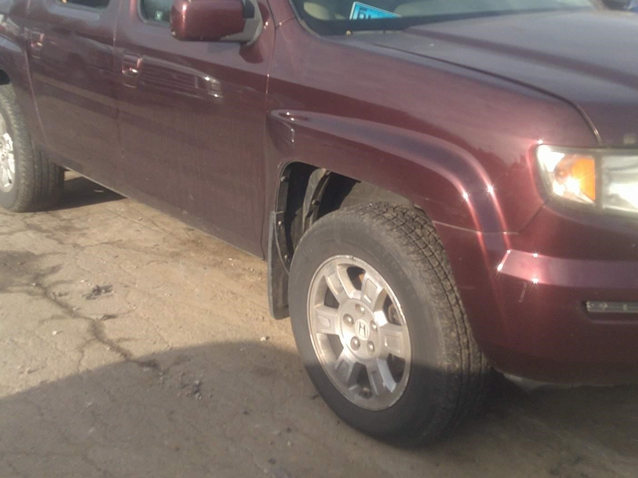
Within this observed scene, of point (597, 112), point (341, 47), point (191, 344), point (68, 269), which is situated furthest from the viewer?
point (68, 269)

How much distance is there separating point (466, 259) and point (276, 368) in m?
1.39

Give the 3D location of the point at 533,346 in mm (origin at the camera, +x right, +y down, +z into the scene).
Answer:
(612, 305, 2456)

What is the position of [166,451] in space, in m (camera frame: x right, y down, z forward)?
(-0.54, 0.74, 3.10)

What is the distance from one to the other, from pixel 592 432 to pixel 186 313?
1.98 meters

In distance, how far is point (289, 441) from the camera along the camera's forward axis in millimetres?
3132

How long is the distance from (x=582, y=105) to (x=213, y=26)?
1.39 m

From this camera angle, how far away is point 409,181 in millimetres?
2626

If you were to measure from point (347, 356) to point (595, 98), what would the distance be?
130 cm

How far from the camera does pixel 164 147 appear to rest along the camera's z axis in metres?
3.87

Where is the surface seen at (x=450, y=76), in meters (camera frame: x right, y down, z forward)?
(0.40, -0.50, 2.60)

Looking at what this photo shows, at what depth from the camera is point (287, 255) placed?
3386 millimetres

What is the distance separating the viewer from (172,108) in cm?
372

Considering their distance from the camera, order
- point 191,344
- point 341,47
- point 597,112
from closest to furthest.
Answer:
point 597,112 → point 341,47 → point 191,344

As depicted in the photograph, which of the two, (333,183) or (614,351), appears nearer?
(614,351)

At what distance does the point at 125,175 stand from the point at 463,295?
2278mm

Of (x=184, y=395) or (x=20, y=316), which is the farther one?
(x=20, y=316)

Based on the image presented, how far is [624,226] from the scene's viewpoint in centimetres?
235

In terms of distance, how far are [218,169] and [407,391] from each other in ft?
4.21

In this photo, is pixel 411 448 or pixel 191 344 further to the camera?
pixel 191 344

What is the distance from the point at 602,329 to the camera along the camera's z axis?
7.83 feet

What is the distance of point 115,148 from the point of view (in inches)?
168

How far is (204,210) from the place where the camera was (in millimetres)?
3761
